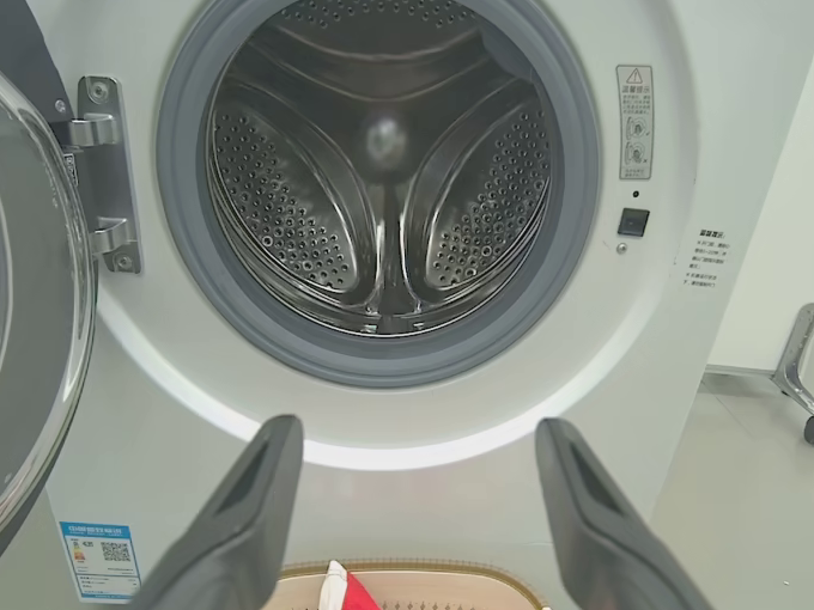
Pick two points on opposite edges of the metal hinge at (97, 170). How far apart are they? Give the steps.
True span ≈ 13.3 cm
Opposite edges: (86, 76), (110, 269)
Span in pixels = √((110 - 86)² + (269 - 76)²) = 194 px
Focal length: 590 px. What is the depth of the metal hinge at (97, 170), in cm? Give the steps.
Depth = focal length · true span / span in pixels = 590 · 13.3 / 194 = 40.4 cm
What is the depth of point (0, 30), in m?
0.29
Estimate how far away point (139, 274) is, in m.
0.44
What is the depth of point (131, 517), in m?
0.53
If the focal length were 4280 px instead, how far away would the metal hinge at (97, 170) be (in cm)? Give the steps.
Depth = focal length · true span / span in pixels = 4280 · 13.3 / 194 = 293.4 cm
